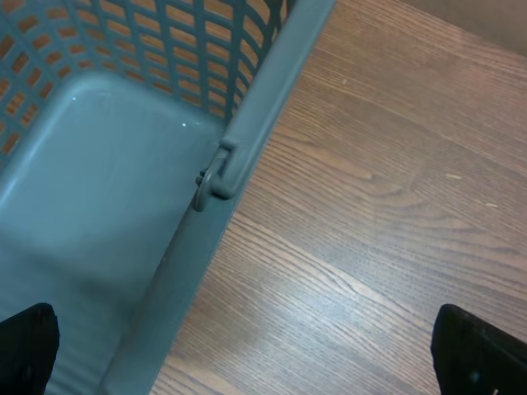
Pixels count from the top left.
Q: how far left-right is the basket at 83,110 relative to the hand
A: Left by 18.6 centimeters
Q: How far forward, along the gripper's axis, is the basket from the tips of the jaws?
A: Around 35.0 centimeters
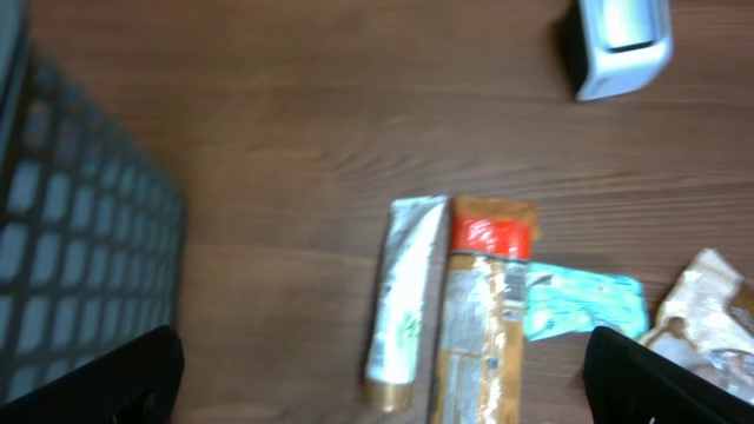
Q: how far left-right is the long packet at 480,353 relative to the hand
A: Right by 9.8 centimeters
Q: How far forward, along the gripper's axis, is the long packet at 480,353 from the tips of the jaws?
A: Around 20.2 centimeters
